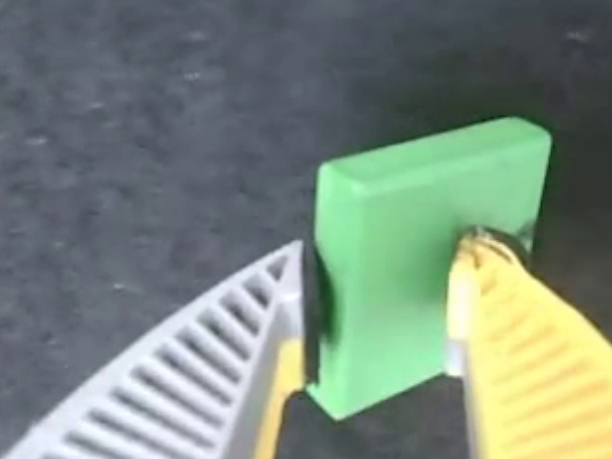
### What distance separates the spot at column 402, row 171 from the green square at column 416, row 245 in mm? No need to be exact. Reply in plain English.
Just about 11 millimeters.

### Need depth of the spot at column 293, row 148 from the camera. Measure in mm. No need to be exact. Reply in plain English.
Approximately 123 millimeters.

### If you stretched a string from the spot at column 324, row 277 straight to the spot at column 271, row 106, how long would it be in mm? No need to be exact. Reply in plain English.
roughly 24 millimeters

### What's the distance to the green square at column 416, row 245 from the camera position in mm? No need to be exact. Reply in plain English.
Roughly 115 millimeters from the viewpoint.

